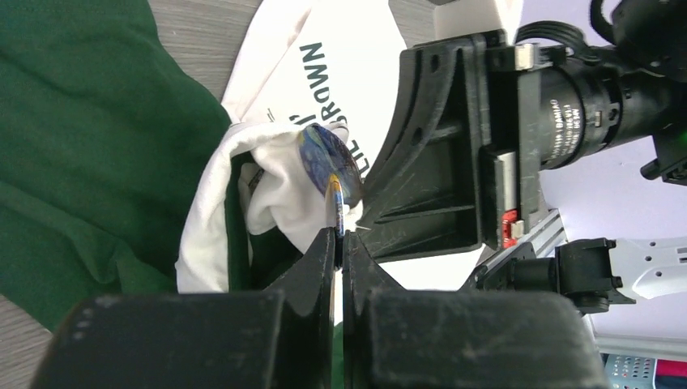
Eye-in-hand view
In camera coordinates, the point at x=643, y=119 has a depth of 17.6cm.
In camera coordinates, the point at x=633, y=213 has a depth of 66.6cm.
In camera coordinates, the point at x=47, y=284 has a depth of 18.1cm.
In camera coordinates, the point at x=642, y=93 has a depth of 17.1cm.
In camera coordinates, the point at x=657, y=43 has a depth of 15.1cm.
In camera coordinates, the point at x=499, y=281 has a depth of 49.9cm.
